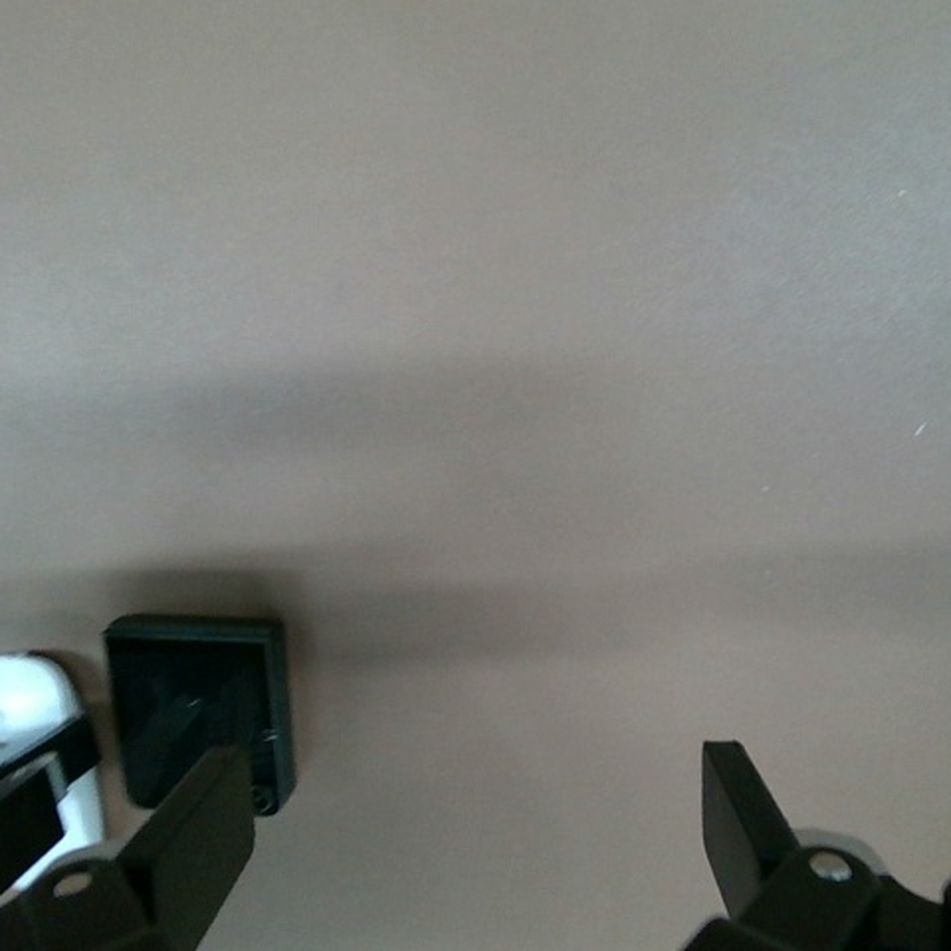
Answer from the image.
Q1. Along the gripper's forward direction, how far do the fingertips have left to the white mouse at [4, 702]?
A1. About 5.8 inches.

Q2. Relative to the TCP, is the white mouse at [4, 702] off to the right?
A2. no

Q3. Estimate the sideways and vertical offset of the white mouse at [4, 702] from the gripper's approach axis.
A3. Left by 8.0 inches; down by 2.0 inches.

